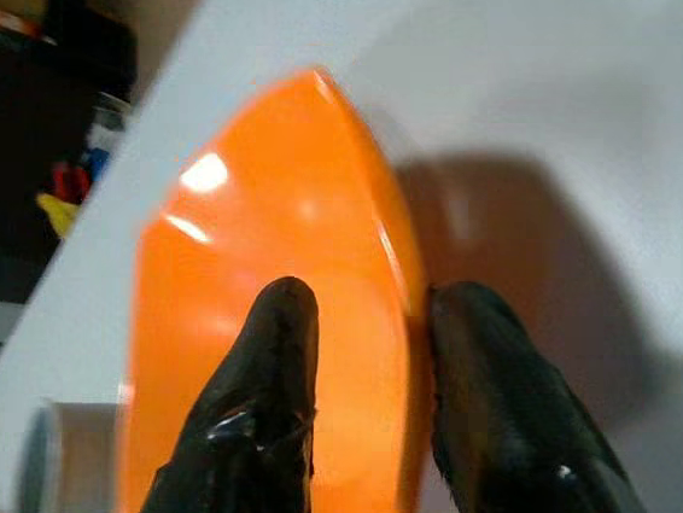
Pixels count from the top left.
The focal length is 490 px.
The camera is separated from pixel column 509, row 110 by 156 mm.
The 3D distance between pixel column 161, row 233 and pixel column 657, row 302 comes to 201 mm.
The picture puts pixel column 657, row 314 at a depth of 116 mm.
